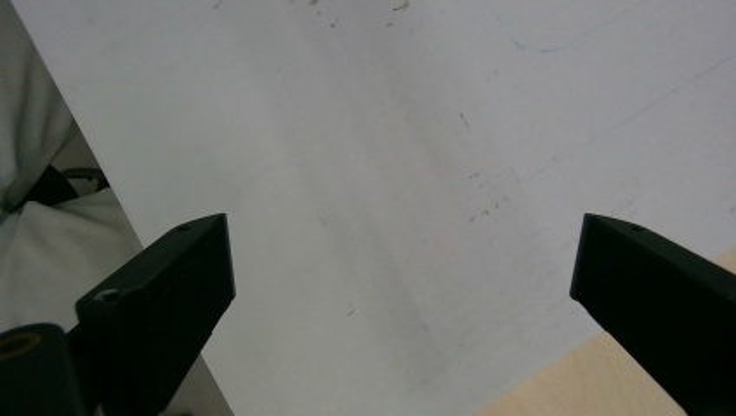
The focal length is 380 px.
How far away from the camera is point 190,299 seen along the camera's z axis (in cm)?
7.7

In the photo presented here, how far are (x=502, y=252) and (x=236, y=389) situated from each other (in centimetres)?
20.5

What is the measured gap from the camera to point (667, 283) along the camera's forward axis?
71mm

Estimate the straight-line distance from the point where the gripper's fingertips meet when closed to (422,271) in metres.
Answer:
0.16

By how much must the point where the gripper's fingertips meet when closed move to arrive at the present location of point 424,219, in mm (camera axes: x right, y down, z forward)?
(31, 2, 155)

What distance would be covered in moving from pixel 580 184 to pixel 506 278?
0.09 metres

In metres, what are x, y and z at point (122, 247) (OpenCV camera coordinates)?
(-0.243, 0.039, 0.372)

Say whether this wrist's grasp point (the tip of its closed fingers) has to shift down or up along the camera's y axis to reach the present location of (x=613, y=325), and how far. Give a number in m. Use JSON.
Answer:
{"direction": "down", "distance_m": 0.020}

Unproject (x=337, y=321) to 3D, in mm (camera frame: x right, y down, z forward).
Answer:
(-20, 78, 259)

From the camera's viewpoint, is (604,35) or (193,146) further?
(604,35)

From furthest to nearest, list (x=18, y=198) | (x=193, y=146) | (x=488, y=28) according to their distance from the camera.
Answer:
(x=18, y=198)
(x=488, y=28)
(x=193, y=146)

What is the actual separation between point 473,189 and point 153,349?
0.24 metres

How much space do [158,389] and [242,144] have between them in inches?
8.48

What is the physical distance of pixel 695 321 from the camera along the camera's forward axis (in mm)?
66

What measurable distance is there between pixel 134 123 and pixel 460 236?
240 mm

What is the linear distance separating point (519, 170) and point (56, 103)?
1.584 feet

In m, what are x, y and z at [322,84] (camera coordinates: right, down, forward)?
(-0.032, -0.088, 0.269)

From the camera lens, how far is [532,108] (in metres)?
0.28

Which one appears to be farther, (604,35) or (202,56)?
(604,35)

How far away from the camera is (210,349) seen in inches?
9.89

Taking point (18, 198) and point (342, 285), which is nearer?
point (342, 285)

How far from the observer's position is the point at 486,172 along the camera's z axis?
0.27m

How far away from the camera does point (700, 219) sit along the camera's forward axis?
283mm

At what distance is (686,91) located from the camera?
289 millimetres

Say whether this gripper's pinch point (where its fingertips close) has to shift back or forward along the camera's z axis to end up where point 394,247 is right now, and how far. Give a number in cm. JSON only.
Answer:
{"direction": "forward", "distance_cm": 15.3}

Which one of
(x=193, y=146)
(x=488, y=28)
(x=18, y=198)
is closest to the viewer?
(x=193, y=146)

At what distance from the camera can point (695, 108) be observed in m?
0.29
